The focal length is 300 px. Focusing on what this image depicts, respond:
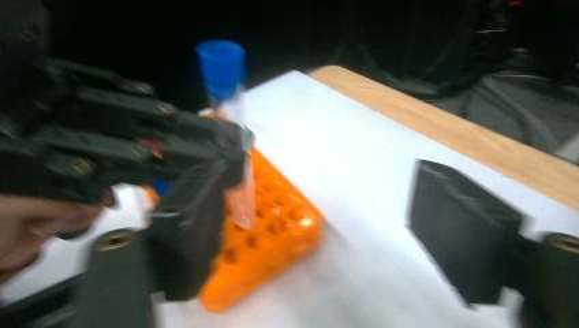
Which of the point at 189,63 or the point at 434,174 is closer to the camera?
the point at 434,174

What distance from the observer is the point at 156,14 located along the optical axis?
86.7 centimetres

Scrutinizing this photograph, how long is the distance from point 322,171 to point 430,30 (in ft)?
4.14

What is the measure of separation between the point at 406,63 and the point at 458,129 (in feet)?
3.75

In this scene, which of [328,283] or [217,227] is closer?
[217,227]

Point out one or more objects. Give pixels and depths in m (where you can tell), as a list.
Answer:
- tube (242, 205)
- orange rack (273, 239): 0.252 m

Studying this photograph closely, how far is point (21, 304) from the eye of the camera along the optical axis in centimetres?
27.3

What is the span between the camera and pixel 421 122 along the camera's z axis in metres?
0.46

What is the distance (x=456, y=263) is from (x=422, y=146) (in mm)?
343

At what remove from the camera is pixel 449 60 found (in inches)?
54.44

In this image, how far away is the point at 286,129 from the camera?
0.45 metres

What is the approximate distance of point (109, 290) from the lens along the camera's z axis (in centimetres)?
5.4

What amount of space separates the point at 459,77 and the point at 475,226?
67.30 inches

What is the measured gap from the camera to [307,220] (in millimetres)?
264

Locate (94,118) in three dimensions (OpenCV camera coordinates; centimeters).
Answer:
(-10.3, -2.4, 15.6)

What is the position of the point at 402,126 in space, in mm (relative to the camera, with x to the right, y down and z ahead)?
(161, -53, 423)

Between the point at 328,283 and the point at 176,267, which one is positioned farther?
the point at 328,283

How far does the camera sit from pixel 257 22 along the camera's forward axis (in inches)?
45.92
